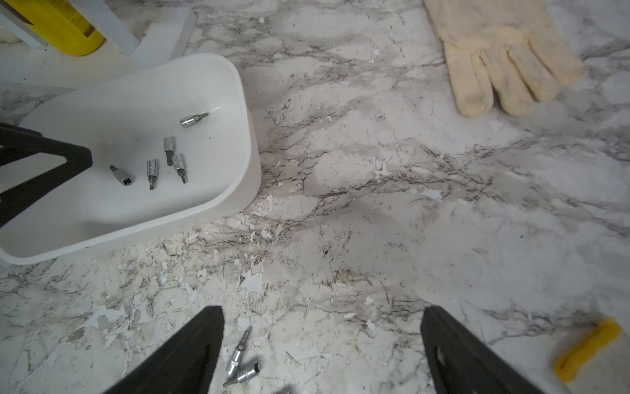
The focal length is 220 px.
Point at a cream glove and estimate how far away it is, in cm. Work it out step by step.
Pixel: (506, 48)
Opposite edges: (447, 65), (557, 31)
Apparent size = sqrt((557 - 447)^2 + (65 - 31)^2) = 115 px
Physical size: about 12.8 cm
Distance = focal length * physical size / apparent size = 220 * 12.8 / 115 = 24.5 cm
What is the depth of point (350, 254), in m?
0.222
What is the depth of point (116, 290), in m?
0.235
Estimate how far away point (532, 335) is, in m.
0.189
